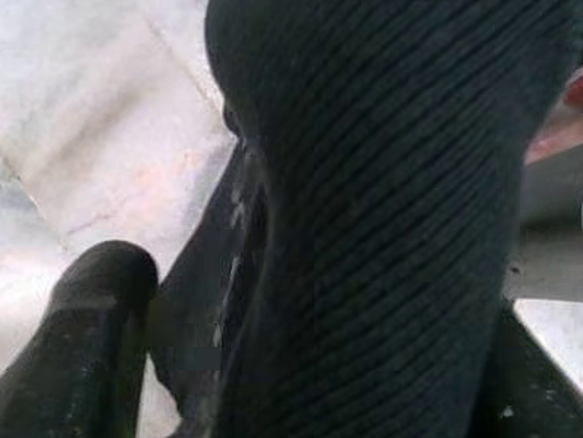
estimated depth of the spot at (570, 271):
14 inches
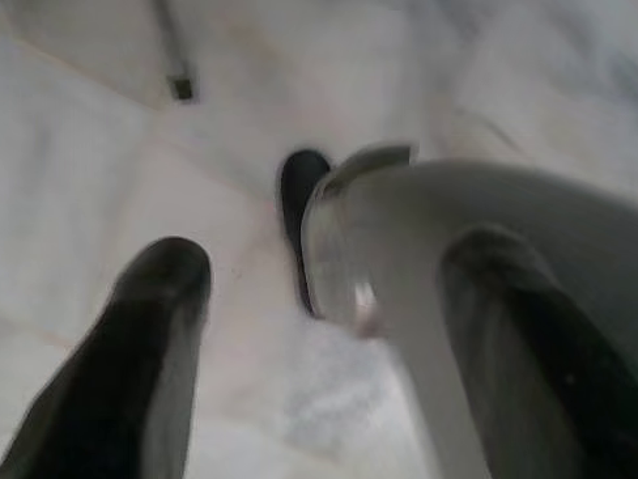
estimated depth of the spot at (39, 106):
21 inches
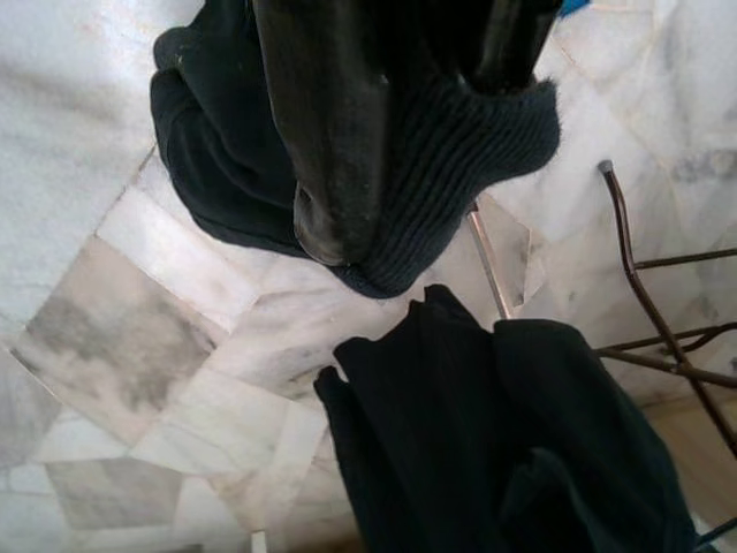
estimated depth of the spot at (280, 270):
36 inches
